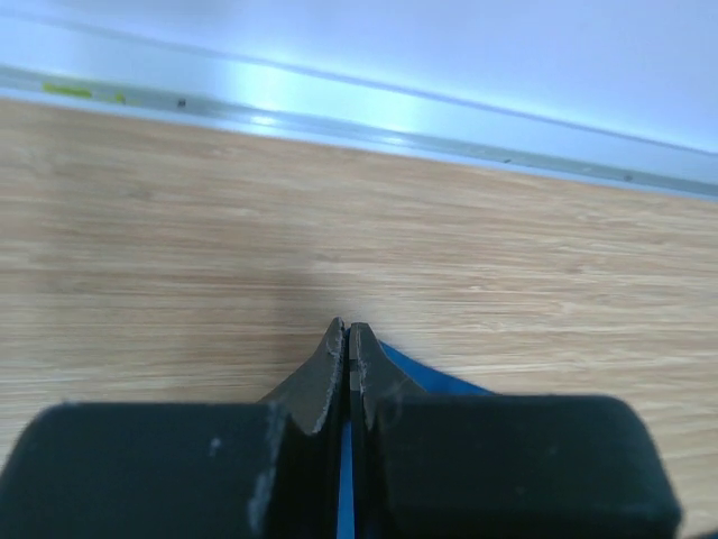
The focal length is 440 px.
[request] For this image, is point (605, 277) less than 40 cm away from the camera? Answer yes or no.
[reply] Yes
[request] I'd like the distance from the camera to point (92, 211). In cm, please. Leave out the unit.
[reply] 17.6
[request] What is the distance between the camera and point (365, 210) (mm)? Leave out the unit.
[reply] 215
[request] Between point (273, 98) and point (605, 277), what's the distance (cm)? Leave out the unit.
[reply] 21.7
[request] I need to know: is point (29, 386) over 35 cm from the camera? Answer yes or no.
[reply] No
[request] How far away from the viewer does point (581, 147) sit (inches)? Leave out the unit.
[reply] 10.3
